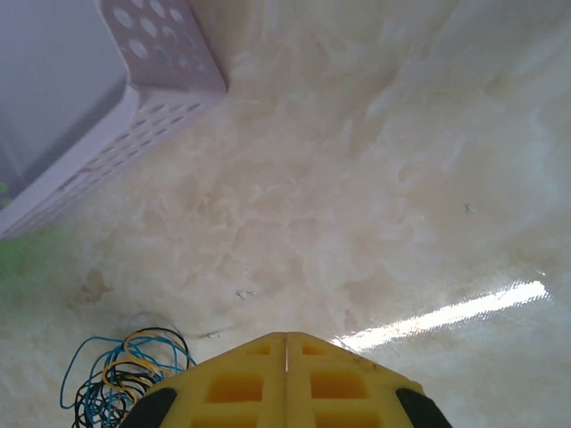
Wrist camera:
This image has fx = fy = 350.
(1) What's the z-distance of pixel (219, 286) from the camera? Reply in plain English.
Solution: I'd say 0.255 m.
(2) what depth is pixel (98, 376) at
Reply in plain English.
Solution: Maybe 0.351 m.
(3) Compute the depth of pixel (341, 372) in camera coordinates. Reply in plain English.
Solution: The depth is 0.071 m.
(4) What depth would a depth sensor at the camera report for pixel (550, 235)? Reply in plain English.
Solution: 0.163 m, roughly.
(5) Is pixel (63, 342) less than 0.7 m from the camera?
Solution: yes
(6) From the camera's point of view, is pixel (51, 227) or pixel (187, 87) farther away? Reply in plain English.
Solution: Pixel (51, 227) is deeper.
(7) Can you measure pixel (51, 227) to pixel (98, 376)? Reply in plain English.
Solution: ~0.157 m
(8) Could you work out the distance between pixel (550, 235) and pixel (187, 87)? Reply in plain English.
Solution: About 0.187 m apart.
